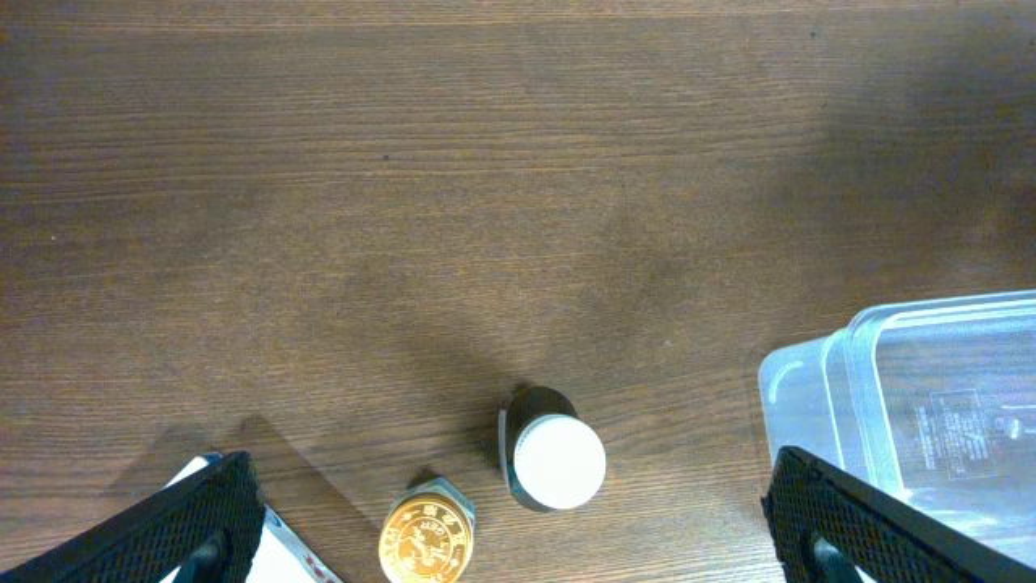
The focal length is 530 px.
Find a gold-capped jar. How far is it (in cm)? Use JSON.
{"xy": [426, 544], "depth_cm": 22.1}
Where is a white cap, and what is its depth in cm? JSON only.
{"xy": [559, 451], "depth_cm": 17.7}
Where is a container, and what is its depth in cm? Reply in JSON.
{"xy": [900, 395], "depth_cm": 30.4}
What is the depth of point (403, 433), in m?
0.279
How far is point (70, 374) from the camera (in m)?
0.273
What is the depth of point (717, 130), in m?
0.334
